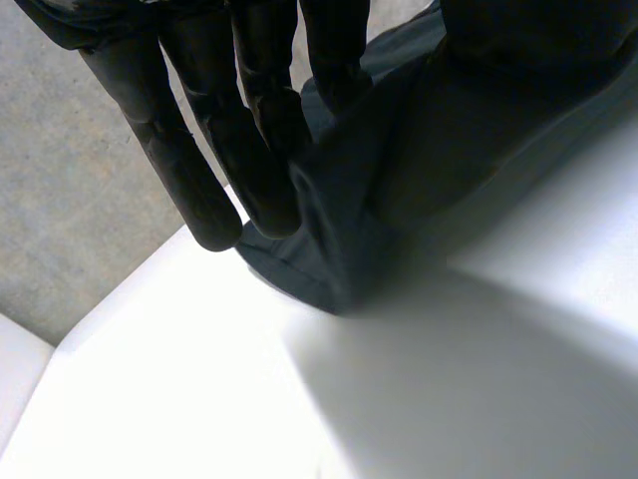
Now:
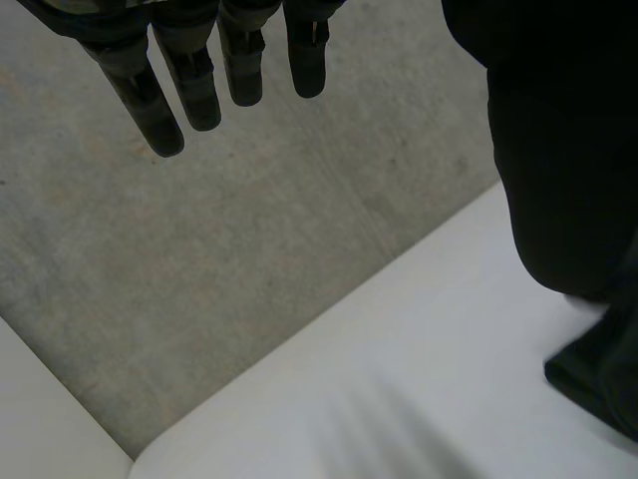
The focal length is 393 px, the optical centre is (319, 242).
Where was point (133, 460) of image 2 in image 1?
[54, 346]
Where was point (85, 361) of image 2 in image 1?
out of view
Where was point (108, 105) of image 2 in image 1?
out of view
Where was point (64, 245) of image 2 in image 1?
out of view
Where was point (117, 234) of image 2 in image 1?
out of view
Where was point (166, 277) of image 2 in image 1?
[47, 147]
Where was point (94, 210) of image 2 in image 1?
out of view
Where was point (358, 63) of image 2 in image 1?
out of view
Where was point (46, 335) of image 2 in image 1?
out of view
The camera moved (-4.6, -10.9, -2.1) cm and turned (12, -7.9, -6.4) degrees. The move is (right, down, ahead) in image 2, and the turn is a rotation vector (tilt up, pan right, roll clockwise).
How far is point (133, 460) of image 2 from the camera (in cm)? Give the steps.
Same point in image 1: (54, 346)
Lens distortion: small
Corrected for the turn = (54, 346) rotated by (-12, 7.9, 6.4) degrees = (98, 399)
Disparity in y = 399 - 460 = -61 px
Pixels from centre = 399 - 242 = 157 px
Depth = (focal length · move down - pixels from centre · move ahead) / disparity = (393 · (-10.9) - 157 · (-2.1)) / (-61) = (-4283.7 - (-329.7)) / (-61) = -3954 / (-61) = 64.8 cm
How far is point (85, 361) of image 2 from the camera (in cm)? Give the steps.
Same point in image 1: out of view, so can't triangulate
Depth ≈ 63.1 cm
